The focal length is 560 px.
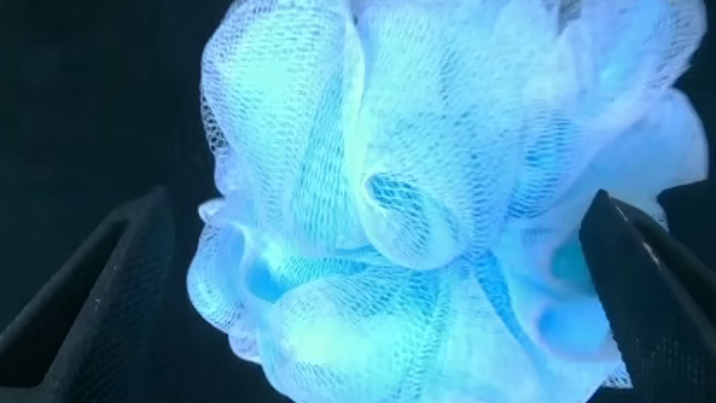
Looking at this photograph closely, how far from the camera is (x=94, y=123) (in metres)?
0.202

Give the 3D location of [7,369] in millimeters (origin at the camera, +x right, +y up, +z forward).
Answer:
(-50, -24, 76)

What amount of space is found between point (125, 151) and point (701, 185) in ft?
0.700

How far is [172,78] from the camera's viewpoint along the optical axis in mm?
200

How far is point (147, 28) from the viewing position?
7.69 inches

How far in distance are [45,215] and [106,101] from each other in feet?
0.168

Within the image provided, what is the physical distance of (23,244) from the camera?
212 millimetres

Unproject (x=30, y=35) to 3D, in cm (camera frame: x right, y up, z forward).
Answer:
(-11.5, 5.8, 19.4)

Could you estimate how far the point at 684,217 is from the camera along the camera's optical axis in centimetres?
21.6

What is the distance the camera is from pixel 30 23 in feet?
0.634

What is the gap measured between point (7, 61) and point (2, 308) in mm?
98

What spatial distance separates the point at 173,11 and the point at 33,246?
0.346ft

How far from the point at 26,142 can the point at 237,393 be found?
12.8 cm

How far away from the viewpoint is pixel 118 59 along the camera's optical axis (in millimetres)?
197

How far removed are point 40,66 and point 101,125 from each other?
28 mm

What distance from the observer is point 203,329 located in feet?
0.730

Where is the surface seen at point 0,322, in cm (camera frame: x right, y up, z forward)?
(-14.6, -4.9, 21.9)

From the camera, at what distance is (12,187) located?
206 mm
